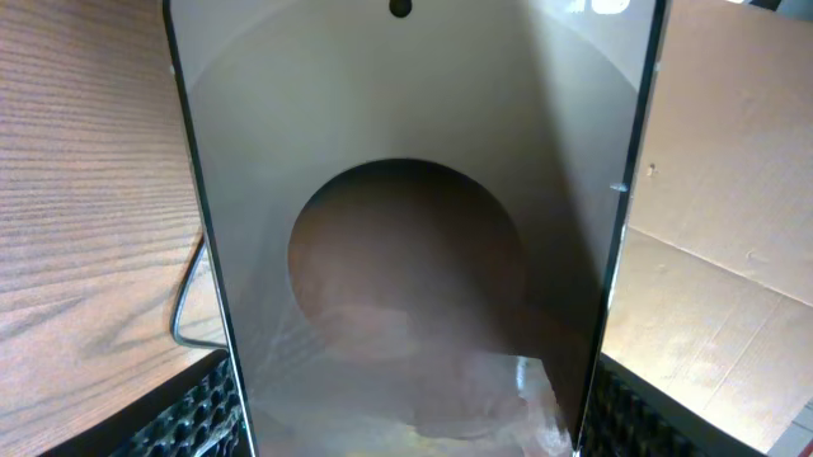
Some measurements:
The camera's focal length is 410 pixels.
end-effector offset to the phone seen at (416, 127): 0.2 centimeters right, 5.7 centimeters up, 0.1 centimeters back
